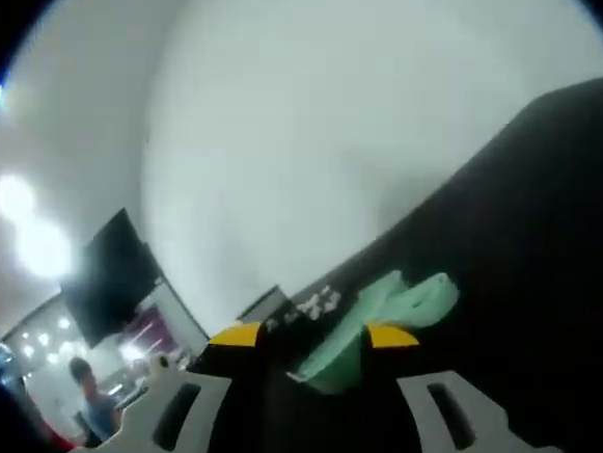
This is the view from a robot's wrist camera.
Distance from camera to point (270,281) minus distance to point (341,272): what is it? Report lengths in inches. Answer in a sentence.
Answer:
Point (270,281) sits 15.2 inches further back.
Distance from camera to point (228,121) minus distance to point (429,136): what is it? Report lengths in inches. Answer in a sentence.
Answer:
Point (228,121) sits 12.4 inches further back.
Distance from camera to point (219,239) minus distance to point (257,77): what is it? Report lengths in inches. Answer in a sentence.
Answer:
Point (219,239) sits 18.1 inches further back.
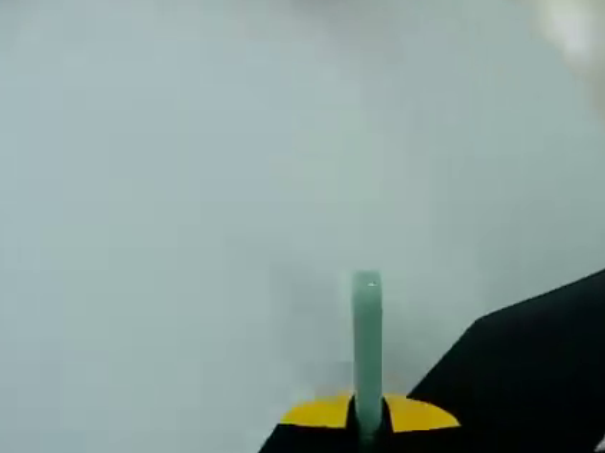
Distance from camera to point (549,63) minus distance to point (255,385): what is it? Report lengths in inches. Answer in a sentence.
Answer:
Point (549,63) sits 7.0 inches further back.
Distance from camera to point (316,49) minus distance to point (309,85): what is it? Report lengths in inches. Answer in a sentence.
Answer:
Point (316,49) sits 3.8 inches further back.
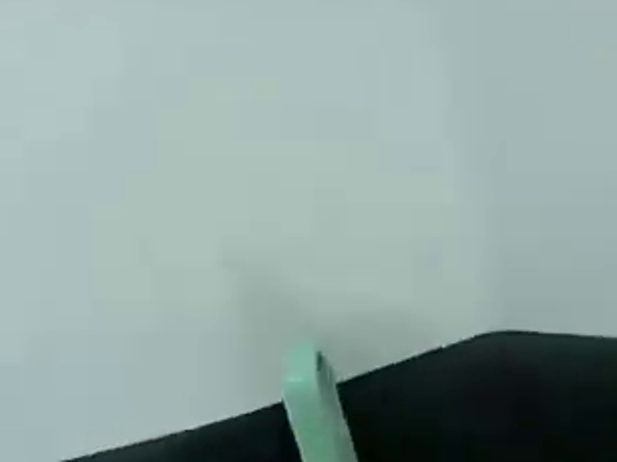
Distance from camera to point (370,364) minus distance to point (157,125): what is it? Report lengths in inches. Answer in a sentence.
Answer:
Point (370,364) sits 3.8 inches further back.
